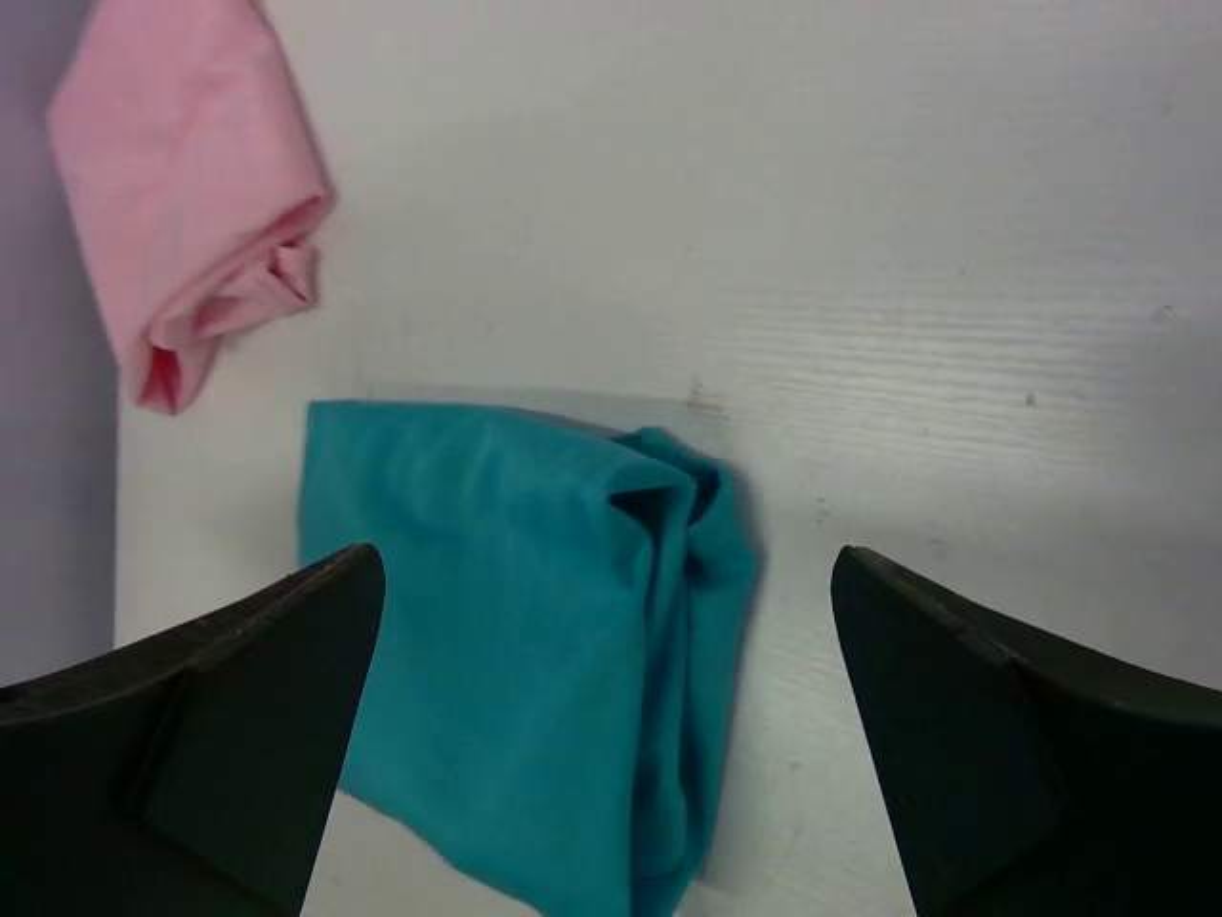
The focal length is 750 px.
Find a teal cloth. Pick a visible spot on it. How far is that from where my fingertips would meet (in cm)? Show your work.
Where the fingertips would meet: pixel (592, 550), depth ≈ 14.9 cm
Teal cloth: pixel (545, 715), depth ≈ 26.1 cm
Ahead = object depth − fingertip depth = 26.1 − 14.9 = 11.2 cm
Right of the fingertips ≈ -1.9 cm
Down from the fingertips ≈ 7.1 cm
Straight-line distance = √(ahead² + right² + down²) = √(11.2² + (-1.9)² + 7.1²) = 13.4 cm
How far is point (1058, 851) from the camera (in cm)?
7.2
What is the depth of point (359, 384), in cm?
39.4
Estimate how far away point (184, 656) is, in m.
0.09
